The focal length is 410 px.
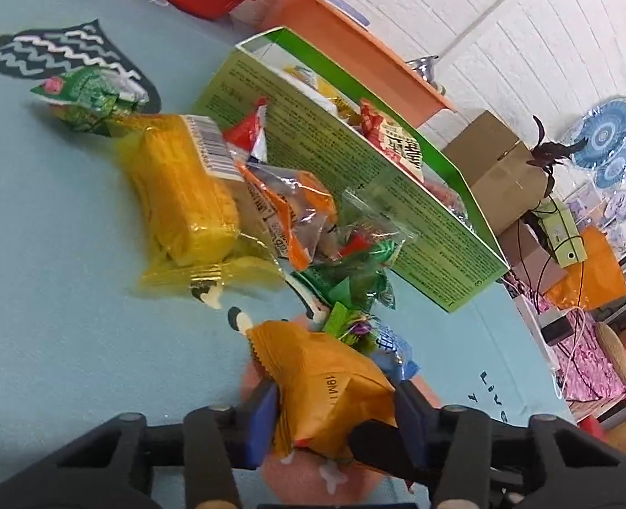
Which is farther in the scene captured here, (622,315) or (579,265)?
(622,315)

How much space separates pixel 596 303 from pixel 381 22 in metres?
1.18

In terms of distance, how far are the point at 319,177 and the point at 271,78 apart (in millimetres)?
77

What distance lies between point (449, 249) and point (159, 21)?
390 millimetres

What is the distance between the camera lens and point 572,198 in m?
1.25

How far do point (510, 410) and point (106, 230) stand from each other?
1.076 ft

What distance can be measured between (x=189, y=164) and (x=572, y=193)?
144.8 centimetres

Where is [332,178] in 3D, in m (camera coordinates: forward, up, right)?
(0.281, 0.053, 0.013)

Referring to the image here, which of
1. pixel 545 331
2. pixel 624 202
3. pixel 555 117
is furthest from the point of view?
pixel 624 202

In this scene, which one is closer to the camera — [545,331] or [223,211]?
[223,211]

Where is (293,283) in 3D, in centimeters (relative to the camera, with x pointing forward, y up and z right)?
(23.1, -1.6, -1.1)

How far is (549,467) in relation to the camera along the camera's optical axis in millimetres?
61

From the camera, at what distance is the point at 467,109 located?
0.89m

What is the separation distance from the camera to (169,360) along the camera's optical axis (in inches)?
5.78

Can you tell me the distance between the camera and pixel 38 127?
0.17 meters

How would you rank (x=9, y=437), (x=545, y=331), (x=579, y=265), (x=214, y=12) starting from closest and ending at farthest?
(x=9, y=437)
(x=214, y=12)
(x=545, y=331)
(x=579, y=265)

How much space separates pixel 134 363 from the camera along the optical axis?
13.6cm

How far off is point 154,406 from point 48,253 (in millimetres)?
74

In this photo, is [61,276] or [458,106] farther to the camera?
[458,106]

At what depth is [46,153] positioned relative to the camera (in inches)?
6.63

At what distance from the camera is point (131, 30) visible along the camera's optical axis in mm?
325

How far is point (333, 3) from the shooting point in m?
0.52

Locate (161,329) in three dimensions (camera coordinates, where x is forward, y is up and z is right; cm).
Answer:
(15.4, -2.9, -6.1)
